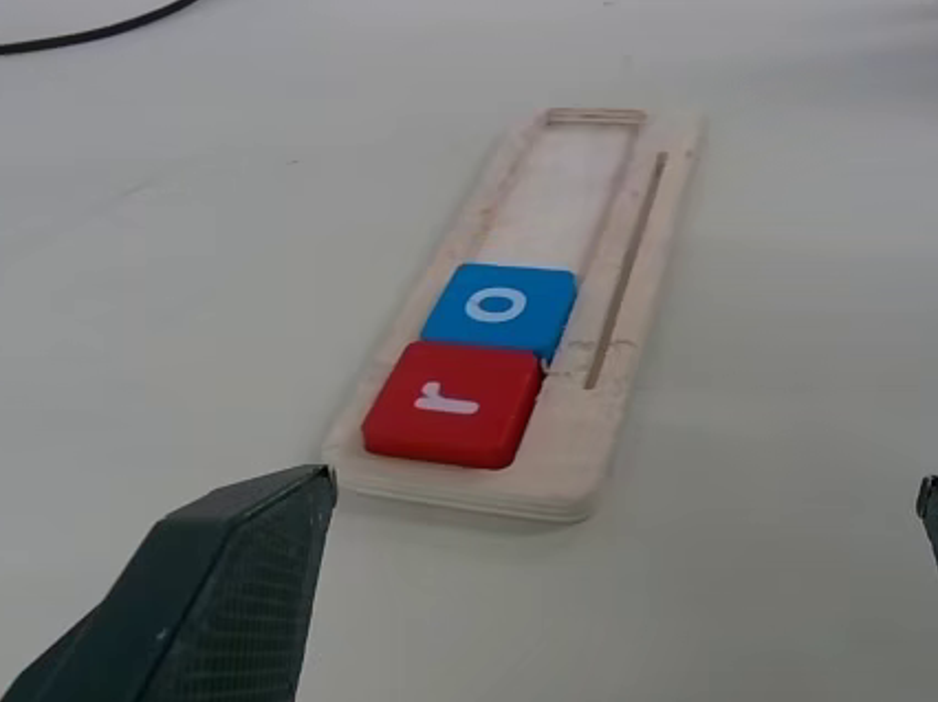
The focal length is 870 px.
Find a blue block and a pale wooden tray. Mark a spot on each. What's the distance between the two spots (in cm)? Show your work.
Blue block: pixel (516, 309), depth ~ 22.1 cm
Pale wooden tray: pixel (580, 190), depth ~ 27.6 cm
Gap in the image plane ~ 5.0 cm
Depth gap = 27.6 - 22.1 = 5.5 cm
Total distance = sqrt(gap in the image plane**2 + depth gap**2) = sqrt(5.0**2 + 5.5**2) = 7.4 cm
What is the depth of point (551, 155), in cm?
29.5
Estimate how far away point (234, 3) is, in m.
0.449
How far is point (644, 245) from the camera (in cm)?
25.0
